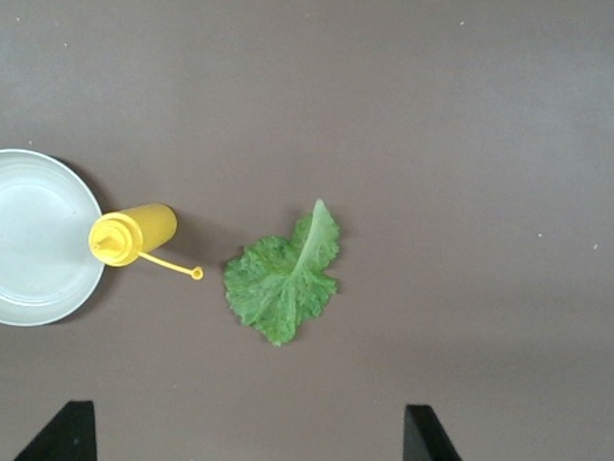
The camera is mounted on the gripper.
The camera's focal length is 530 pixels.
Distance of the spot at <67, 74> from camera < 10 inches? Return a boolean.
false
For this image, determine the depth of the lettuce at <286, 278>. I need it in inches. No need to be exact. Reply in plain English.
The range from the camera to the lettuce at <286, 278> is 23 inches.
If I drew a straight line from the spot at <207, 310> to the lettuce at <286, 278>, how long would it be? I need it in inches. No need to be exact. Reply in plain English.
Measured point to point, the spot at <207, 310> and the lettuce at <286, 278> are 4 inches apart.
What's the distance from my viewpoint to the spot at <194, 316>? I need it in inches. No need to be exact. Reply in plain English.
The spot at <194, 316> lies at roughly 24 inches from the camera.
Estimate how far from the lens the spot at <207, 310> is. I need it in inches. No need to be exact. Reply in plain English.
The distance from the camera to the spot at <207, 310> is 24 inches.
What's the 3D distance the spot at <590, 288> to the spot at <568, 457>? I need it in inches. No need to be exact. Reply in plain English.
In the real scene, the spot at <590, 288> and the spot at <568, 457> are separated by 8 inches, point to point.
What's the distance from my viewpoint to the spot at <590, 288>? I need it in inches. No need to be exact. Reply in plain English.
The depth of the spot at <590, 288> is 24 inches.
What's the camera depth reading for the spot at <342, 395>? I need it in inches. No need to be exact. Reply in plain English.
The spot at <342, 395> lies at roughly 25 inches from the camera.
